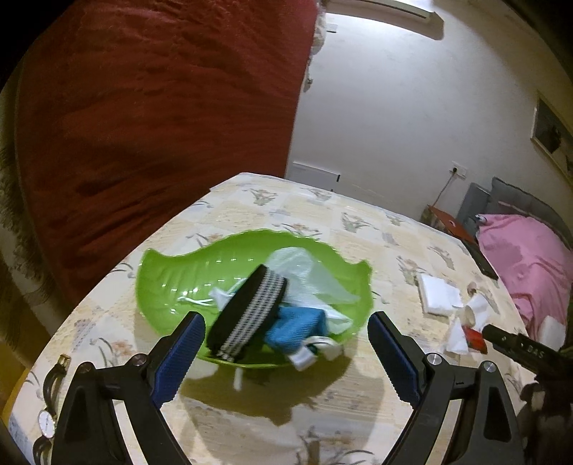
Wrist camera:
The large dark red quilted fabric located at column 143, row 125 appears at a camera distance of thirty-seven centimetres.
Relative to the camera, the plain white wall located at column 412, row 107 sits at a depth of one hundred twenty-two centimetres.
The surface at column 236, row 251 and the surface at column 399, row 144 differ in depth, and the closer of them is the surface at column 236, row 251.
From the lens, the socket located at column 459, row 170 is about one hundred thirty-one centimetres away.
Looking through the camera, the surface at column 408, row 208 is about one hundred sixty-four centimetres away.
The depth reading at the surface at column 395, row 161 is one hundred fifty centimetres.
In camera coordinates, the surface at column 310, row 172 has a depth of one hundred seventy-six centimetres.
